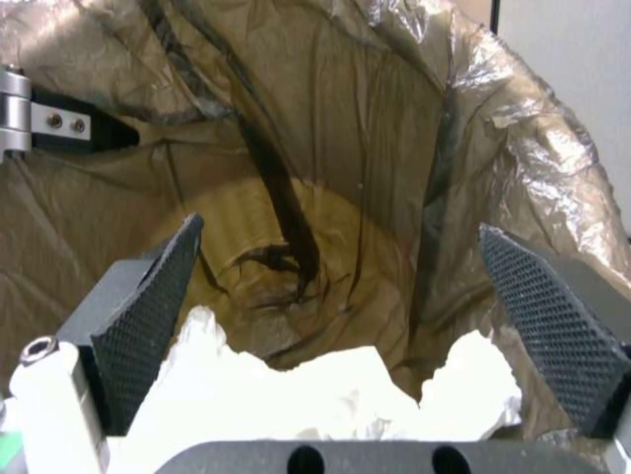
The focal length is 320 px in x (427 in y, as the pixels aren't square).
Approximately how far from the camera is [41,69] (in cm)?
15.0

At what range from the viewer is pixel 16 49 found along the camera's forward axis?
14.2 cm

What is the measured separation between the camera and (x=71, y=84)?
0.529 ft

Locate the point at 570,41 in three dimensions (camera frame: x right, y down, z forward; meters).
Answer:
(0.685, -0.395, 0.855)

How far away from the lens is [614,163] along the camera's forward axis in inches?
33.88

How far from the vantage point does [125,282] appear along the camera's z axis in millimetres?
83

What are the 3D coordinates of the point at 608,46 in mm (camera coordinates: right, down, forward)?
(747, -366, 813)

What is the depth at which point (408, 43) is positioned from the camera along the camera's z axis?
0.152 meters

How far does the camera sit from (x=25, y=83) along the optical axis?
14.1 centimetres

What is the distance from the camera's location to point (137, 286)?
0.264 ft

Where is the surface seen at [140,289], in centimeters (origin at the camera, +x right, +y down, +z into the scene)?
(-4.4, 1.0, 8.0)

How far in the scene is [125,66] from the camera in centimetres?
17.7
